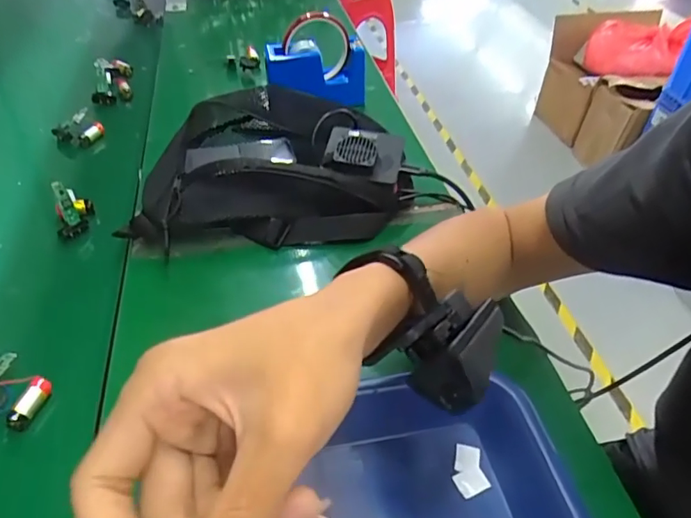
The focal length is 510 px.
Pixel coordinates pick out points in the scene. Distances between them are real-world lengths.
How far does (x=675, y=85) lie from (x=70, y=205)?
5.574ft

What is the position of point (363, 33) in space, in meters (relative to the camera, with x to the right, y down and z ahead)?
(0.093, -1.209, 2.733)

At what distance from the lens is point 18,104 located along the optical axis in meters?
0.930

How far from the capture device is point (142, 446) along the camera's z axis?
0.165m

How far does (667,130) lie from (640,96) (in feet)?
5.749

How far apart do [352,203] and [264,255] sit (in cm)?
10.0

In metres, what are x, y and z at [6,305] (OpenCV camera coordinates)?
(-0.304, 0.042, 0.434)

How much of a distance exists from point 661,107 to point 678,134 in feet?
5.324

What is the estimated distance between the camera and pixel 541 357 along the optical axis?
402mm

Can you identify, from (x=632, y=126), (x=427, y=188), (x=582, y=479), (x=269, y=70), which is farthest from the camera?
(x=632, y=126)

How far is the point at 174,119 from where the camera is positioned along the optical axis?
2.953 feet

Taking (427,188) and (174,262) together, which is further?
(427,188)

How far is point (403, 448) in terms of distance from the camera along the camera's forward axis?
350mm

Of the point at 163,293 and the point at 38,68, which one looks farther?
the point at 38,68

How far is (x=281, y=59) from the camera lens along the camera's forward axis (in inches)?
26.06

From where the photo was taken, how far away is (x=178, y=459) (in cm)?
17.7

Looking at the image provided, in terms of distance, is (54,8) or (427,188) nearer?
(427,188)

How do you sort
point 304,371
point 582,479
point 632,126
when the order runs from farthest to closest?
point 632,126 > point 582,479 > point 304,371

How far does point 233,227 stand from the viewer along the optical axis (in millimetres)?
504

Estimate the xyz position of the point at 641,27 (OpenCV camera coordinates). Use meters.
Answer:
(1.106, -0.869, 1.992)

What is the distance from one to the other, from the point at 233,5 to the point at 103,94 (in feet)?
1.593

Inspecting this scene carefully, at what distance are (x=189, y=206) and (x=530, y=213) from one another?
0.306 metres

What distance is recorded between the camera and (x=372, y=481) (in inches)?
13.16
